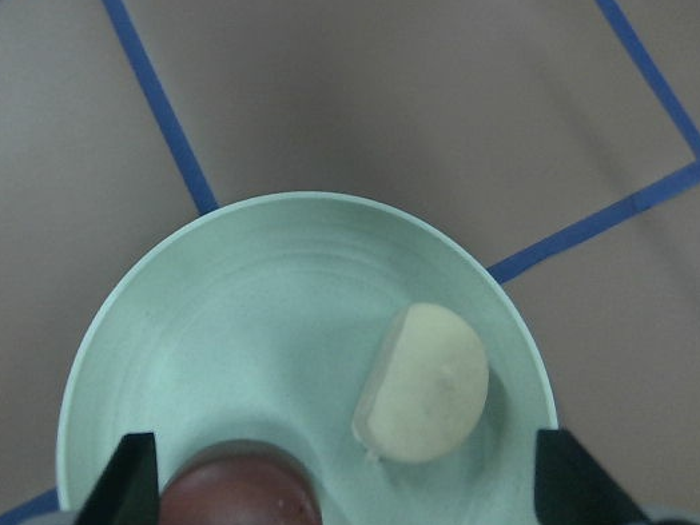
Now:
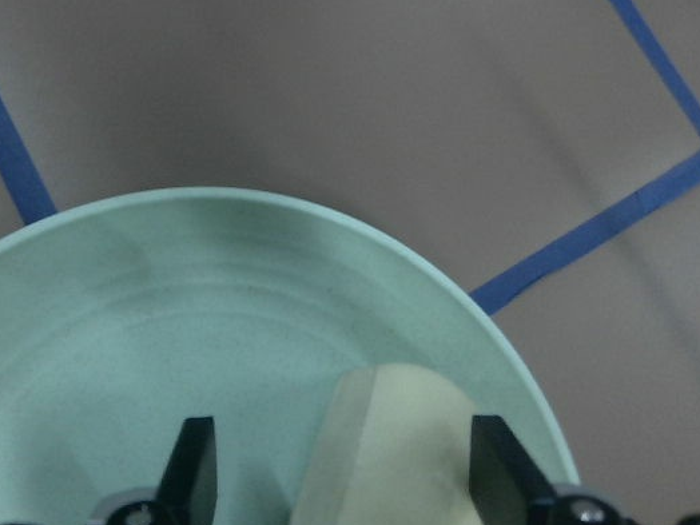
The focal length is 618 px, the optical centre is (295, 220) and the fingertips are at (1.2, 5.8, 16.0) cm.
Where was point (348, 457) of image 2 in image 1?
[393, 359]
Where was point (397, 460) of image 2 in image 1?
[424, 361]
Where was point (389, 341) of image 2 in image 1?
[428, 294]
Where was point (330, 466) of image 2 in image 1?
[380, 365]
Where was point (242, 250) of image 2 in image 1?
[333, 232]
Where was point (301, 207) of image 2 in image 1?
[374, 206]
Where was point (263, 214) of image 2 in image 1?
[348, 210]
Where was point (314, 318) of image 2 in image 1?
[379, 277]
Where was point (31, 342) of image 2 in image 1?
[205, 284]
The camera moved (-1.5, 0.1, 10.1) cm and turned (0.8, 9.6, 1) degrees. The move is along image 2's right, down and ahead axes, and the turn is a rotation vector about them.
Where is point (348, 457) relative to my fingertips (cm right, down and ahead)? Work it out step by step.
Same point in image 1: (393, 359)
Lens distortion: small
Corrected for the turn = (393, 359) rotated by (-0.8, -9.6, -1) degrees = (291, 365)
Shift in y = 365 - 457 = -92 px
Pixels from centre = 365 - 220 = 145 px
Depth = (focal length × move down - pixels from centre × move ahead) / shift = (618 × 0.1 - 145 × 10.1) / (-92) = (61.8 - 1464.5) / (-92) = -1402.7 / (-92) = 15.2 cm
Right of the camera = (x - centre x) × depth / focal length = (348 - 295) × 15.2 / 618 = 1.3 cm
Down from the camera = (y - centre y) × depth / focal length = (457 - 220) × 15.2 / 618 = 5.8 cm
From the fingertips = (right, down, depth) - fingertips = (1.3, 5.8, 15.2) - (1.2, 5.8, 16.0) = (0.1, 0.0, -0.8) cm
Between the fingers? yes
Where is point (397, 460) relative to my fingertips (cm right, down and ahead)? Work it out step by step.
Same point in image 1: (424, 361)
Lens distortion: small
Corrected for the turn = (424, 361) rotated by (-0.8, -9.6, -1) degrees = (321, 366)
Shift in y = 366 - 460 = -94 px
Pixels from centre = 366 - 220 = 146 px
Depth = (focal length × move down - pixels from centre × move ahead) / shift = (618 × 0.1 - 146 × 10.1) / (-94) = (61.8 - 1474.6) / (-94) = -1412.8 / (-94) = 15.0 cm
Right of the camera = (x - centre x) × depth / focal length = (397 - 295) × 15.0 / 618 = 2.5 cm
Down from the camera = (y - centre y) × depth / focal length = (460 - 220) × 15.0 / 618 = 5.8 cm
From the fingertips = (right, down, depth) - fingertips = (2.5, 5.8, 15.0) - (1.2, 5.8, 16.0) = (1.3, 0.0, -1.0) cm
Between the fingers? yes
